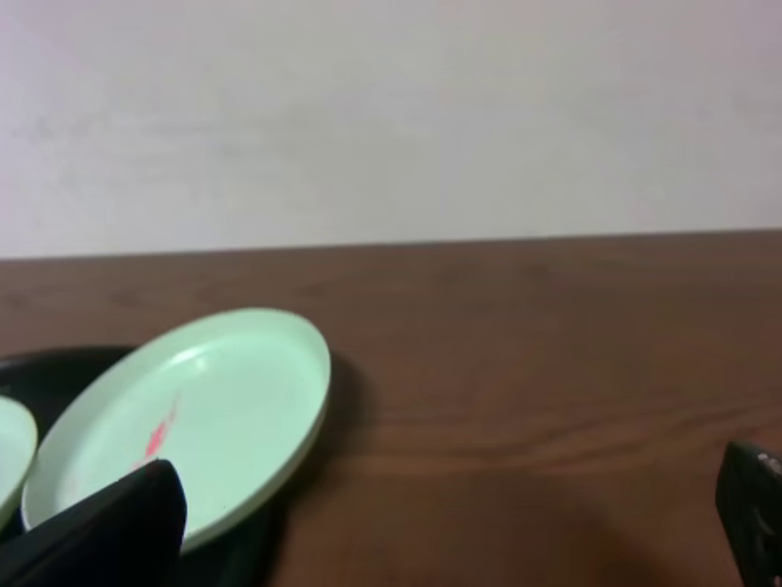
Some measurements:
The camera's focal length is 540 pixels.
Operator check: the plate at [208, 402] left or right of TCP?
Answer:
Hmm, left.
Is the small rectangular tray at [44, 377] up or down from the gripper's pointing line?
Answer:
It's down.
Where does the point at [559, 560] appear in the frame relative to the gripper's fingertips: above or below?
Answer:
In the frame, the point at [559, 560] is below the gripper's fingertips.
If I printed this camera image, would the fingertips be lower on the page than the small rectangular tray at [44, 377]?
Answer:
Yes.
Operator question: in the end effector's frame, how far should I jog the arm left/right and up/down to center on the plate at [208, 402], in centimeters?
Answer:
It's 15.0 centimeters to the left and 13.8 centimeters down.
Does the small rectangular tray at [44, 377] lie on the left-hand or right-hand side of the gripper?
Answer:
I'm going with left.
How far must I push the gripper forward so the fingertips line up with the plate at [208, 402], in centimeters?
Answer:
About 22.2 centimeters.
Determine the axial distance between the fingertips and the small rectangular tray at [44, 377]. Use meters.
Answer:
0.265 meters from the fingertips.
